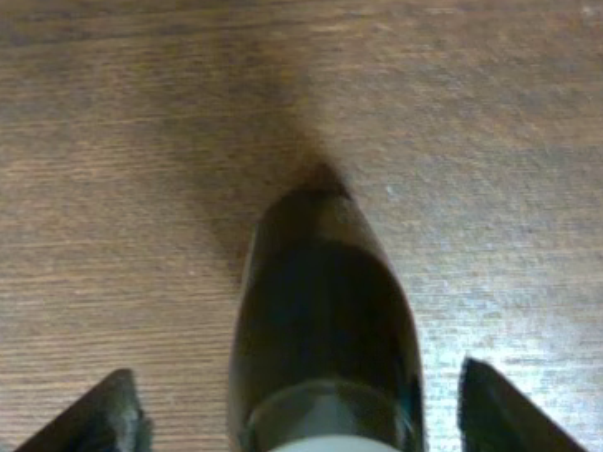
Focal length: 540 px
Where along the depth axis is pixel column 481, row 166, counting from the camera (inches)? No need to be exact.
Roughly 6 in.
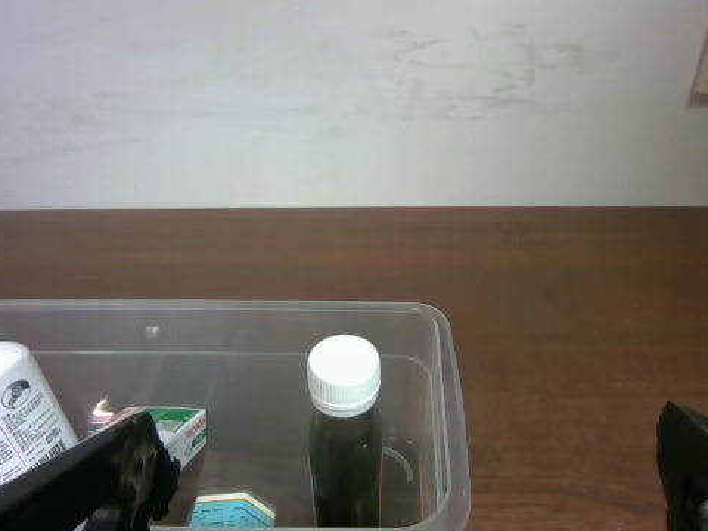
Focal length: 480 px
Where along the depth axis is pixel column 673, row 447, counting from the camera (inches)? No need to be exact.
Roughly 3 in.
